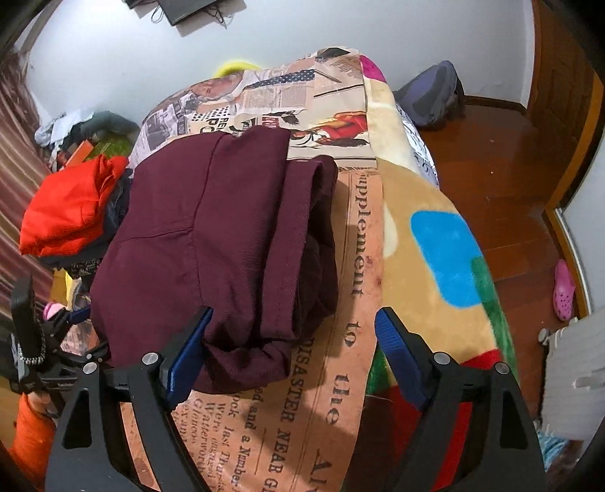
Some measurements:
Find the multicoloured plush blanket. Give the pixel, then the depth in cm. [446, 265], 18.3 cm
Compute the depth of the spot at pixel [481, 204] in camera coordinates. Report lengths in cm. 71.3 cm
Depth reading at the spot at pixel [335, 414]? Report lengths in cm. 12.0 cm
